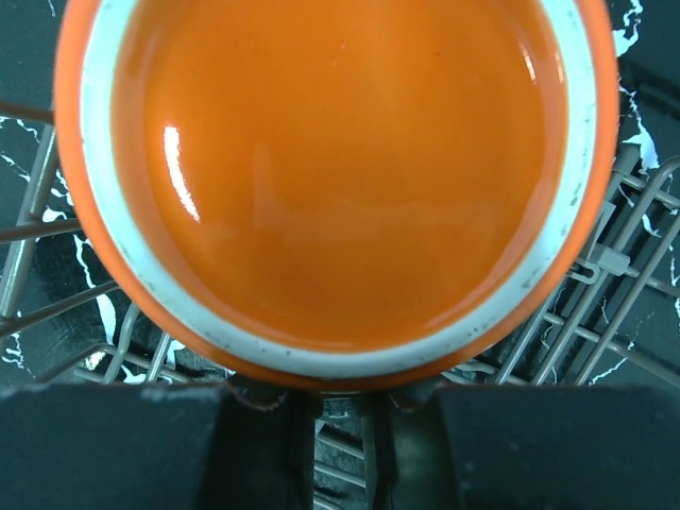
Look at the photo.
Q1. what depth is point (75, 253) at
Round it.
A1. 16 cm

Q2. What's the camera's distance to point (33, 145)? Round it.
A2. 16 cm

Q3. How far does the camera sit from point (426, 322)? Round it.
A3. 8 cm

Q4. From this vantage point, how far off is point (12, 253)? Round it.
A4. 16 cm

Q5. Let me check the distance from point (426, 322) to point (596, 155). Round it.
A5. 4 cm

Q6. Has point (596, 155) got more than 3 cm of space between it and the camera? (yes/no)
A6. yes

